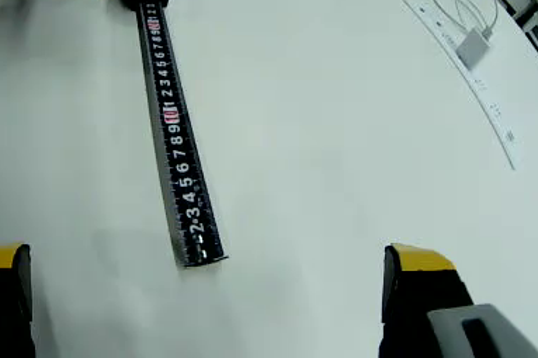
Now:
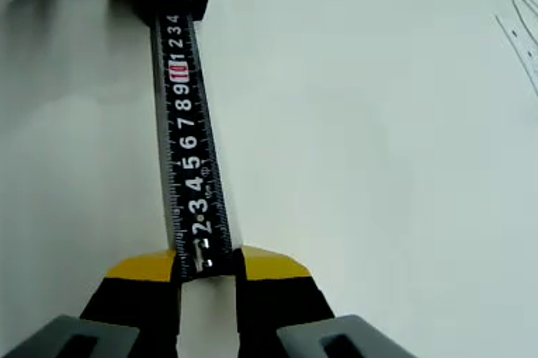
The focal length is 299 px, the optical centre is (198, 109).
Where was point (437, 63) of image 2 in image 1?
[338, 27]
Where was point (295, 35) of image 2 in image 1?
[228, 13]
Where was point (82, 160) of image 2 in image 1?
[94, 82]
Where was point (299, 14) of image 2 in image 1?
[231, 2]
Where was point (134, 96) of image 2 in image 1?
[127, 47]
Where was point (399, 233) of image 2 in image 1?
[309, 120]
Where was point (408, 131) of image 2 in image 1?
[309, 63]
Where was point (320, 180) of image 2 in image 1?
[245, 86]
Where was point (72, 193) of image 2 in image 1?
[87, 100]
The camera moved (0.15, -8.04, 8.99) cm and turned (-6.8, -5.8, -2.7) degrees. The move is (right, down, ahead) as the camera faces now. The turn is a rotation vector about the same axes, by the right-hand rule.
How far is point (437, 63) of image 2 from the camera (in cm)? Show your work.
Same point in image 1: (338, 27)
Lens distortion: too large to triangulate
Depth by eye ≈ 17.5 cm
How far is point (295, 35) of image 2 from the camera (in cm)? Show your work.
Same point in image 1: (228, 13)
Lens distortion: too large to triangulate
Depth by eye ≈ 18.1 cm
